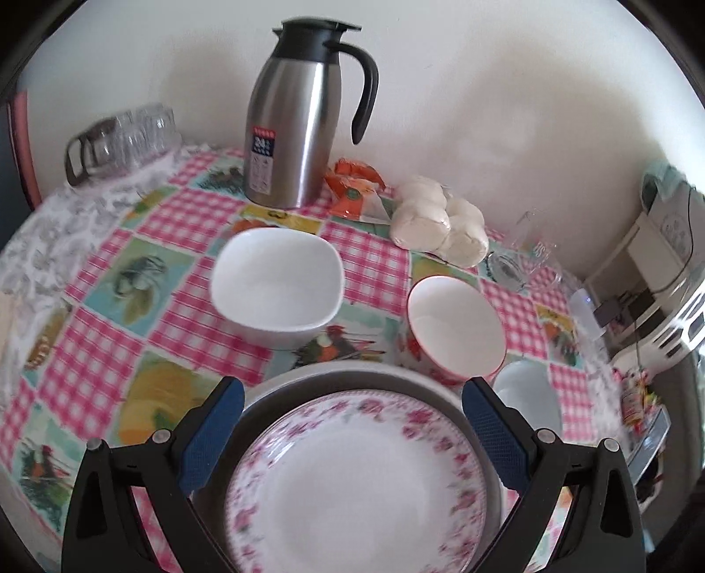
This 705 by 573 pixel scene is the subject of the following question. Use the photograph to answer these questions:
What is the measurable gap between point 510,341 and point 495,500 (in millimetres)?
225

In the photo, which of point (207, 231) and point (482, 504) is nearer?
point (482, 504)

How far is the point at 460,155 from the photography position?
0.437 metres

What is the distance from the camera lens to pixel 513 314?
355 millimetres

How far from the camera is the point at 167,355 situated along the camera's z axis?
205 millimetres

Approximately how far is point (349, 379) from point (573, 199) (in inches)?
24.95

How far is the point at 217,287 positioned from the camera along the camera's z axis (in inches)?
7.67

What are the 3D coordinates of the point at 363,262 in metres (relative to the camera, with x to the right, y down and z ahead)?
(0.015, -0.051, 0.333)

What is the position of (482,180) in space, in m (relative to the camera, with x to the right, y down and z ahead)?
(0.269, -0.250, 0.467)

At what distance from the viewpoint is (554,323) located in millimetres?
378

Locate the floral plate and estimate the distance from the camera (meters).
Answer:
(357, 480), 0.165 meters

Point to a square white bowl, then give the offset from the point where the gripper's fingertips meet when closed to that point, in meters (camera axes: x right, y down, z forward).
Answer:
(277,284), offset (-0.079, -0.055, 0.151)

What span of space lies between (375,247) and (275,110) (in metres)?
0.223

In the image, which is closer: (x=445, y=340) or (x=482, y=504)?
(x=482, y=504)

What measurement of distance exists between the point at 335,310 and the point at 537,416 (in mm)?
246

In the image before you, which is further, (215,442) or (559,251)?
(559,251)

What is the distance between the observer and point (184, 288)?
0.250 m

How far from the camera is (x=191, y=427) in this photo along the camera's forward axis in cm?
6.8

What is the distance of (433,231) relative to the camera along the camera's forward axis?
336mm
